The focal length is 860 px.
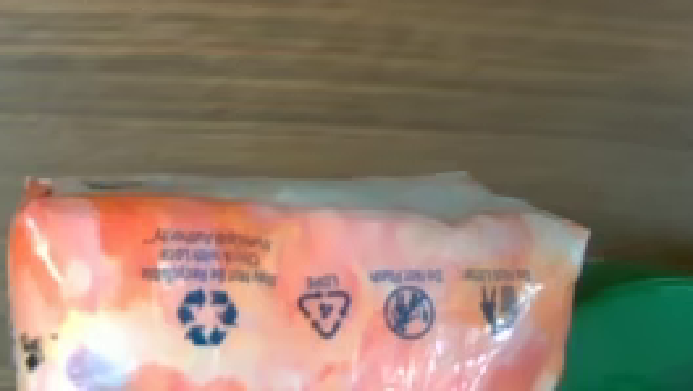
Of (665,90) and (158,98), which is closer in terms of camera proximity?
(158,98)

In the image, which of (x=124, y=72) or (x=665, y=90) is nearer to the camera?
(x=124, y=72)

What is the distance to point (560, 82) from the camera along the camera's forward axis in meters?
0.24

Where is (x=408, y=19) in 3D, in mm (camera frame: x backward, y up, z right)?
(-229, 45, 15)

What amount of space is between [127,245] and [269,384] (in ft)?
0.05

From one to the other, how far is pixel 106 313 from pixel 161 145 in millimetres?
160

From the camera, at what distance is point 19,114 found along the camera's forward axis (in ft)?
0.70

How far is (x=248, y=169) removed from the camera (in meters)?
0.22

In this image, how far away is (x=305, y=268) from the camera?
2.53 inches

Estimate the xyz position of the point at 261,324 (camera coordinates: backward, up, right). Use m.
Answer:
(-0.064, -0.010, -0.007)

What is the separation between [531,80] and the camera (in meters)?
0.23

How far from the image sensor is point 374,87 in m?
0.23

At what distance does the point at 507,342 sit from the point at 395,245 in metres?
0.01

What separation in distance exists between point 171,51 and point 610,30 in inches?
4.57

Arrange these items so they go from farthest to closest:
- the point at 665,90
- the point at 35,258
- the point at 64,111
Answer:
the point at 665,90, the point at 64,111, the point at 35,258

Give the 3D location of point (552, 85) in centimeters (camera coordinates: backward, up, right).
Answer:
(-23.5, 2.9, 5.4)

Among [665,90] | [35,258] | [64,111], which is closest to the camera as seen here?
[35,258]

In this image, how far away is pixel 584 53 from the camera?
9.32 inches

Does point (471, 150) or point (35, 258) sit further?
point (471, 150)

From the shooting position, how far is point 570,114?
0.774 ft

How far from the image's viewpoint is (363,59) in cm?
22.7
